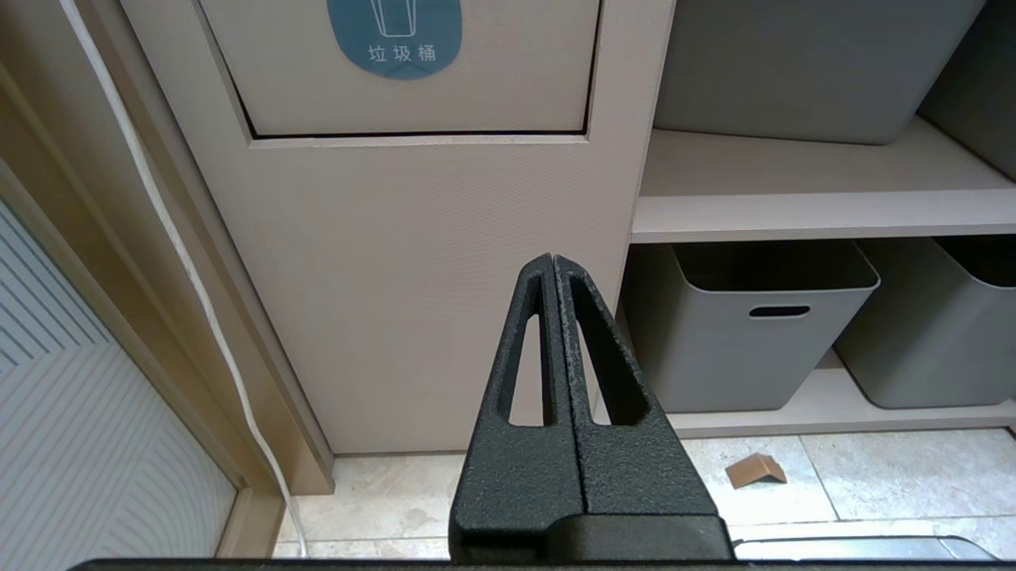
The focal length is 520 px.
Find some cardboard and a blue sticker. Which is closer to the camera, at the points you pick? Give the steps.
Cardboard: pixel (756, 469), depth ≈ 78.8 cm
Blue sticker: pixel (397, 34), depth ≈ 39.8 cm
Comparison: 39.8 < 78.8
Closer to the camera: blue sticker
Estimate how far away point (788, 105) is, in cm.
65.6
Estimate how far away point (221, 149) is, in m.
0.448
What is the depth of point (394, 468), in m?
0.823
